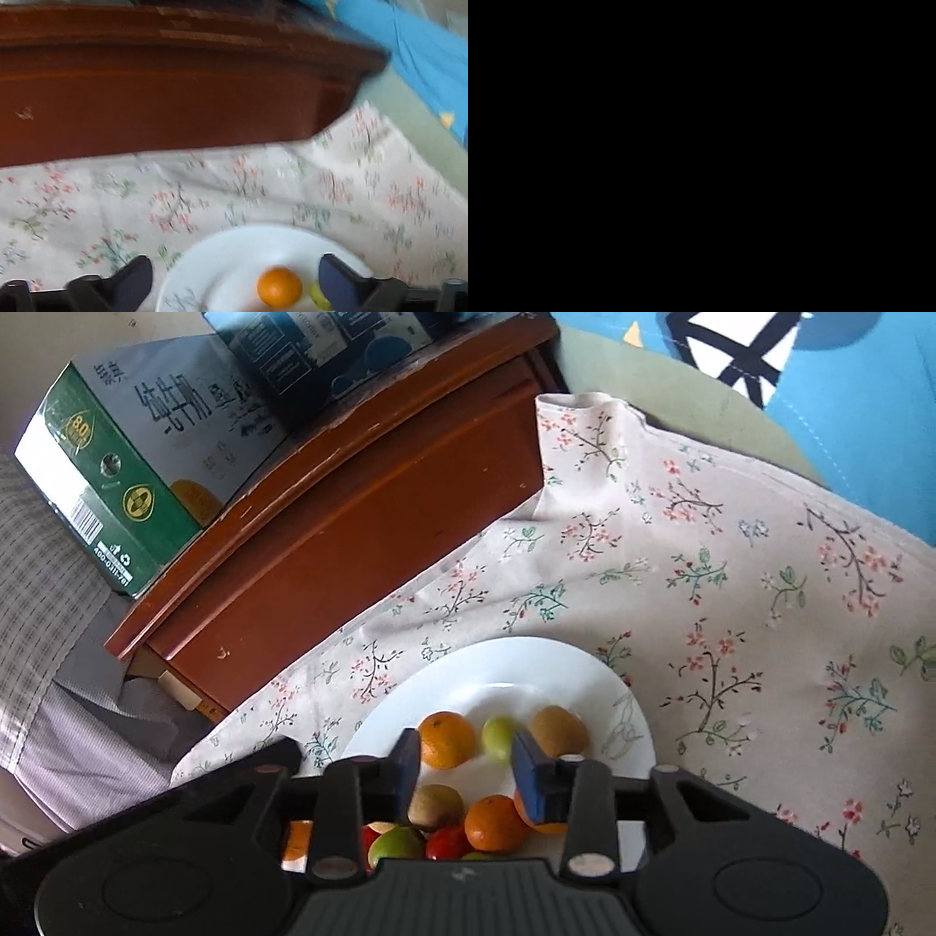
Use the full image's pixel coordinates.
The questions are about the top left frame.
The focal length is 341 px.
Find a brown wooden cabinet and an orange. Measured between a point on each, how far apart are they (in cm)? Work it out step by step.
Brown wooden cabinet: at (145, 83), depth ≈ 28.9 cm
Orange: at (279, 287), depth ≈ 24.5 cm
Offset in the image plane ≈ 20.2 cm
Depth offset = 28.9 - 24.5 = 4.4 cm
Distance = sqrt(offset in the image plane^2 + depth offset^2) = sqrt(20.2^2 + 4.4^2) = 20.7 cm
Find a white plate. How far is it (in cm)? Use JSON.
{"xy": [236, 252], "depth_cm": 28.4}
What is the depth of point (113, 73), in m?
0.268
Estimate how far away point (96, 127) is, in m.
0.297
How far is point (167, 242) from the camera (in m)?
0.283
